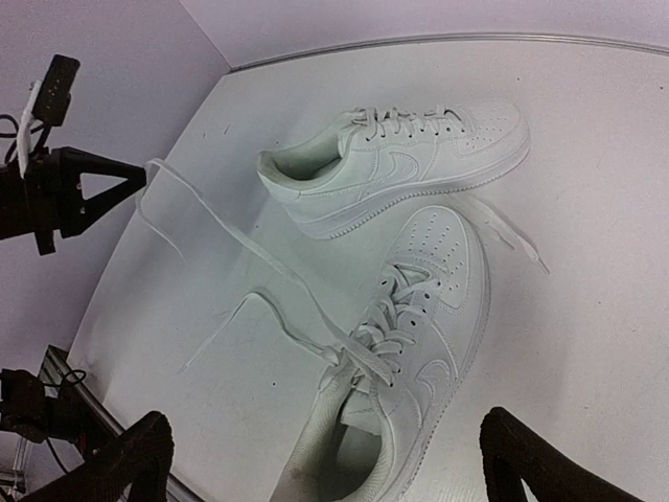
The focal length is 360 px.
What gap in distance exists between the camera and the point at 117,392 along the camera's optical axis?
0.442 m

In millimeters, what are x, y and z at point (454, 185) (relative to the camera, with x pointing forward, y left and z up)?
(351, -131, 68)

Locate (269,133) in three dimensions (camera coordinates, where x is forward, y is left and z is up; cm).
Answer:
(55.4, 9.3, 19.1)

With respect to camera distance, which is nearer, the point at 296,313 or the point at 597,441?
the point at 597,441

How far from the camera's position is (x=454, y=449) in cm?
25.2

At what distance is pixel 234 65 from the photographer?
804 millimetres

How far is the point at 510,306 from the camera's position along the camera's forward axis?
28.6 centimetres

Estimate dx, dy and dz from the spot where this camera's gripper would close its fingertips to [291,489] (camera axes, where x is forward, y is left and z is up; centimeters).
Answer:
(10.0, 2.5, -10.0)

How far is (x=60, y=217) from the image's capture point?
228 millimetres

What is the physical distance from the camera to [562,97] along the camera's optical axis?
0.353 meters

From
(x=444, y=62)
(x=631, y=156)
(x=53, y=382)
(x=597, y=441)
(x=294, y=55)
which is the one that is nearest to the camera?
(x=597, y=441)

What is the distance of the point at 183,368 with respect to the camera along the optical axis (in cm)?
40.9

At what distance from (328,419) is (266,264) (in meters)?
0.241

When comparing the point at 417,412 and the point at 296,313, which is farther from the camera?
the point at 296,313

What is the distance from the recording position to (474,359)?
0.280 meters

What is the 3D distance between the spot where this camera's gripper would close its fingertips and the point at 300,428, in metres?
0.252

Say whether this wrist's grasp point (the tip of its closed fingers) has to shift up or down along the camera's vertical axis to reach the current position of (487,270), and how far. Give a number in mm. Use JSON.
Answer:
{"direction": "up", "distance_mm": 35}

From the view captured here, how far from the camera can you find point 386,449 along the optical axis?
0.642 ft

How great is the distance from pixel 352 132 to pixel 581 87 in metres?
0.323

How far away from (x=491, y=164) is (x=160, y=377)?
0.468m

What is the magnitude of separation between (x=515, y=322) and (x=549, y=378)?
2.26 inches

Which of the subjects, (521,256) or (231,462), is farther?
(231,462)

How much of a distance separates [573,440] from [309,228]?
1.078 feet

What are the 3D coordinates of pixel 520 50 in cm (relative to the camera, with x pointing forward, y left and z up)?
(41.7, -28.1, 29.3)

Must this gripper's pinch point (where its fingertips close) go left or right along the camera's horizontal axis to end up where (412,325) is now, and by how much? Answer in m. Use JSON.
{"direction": "right", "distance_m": 0.056}

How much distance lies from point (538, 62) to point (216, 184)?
0.518m

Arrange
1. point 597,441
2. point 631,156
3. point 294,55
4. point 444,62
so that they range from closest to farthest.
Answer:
point 597,441 < point 631,156 < point 444,62 < point 294,55
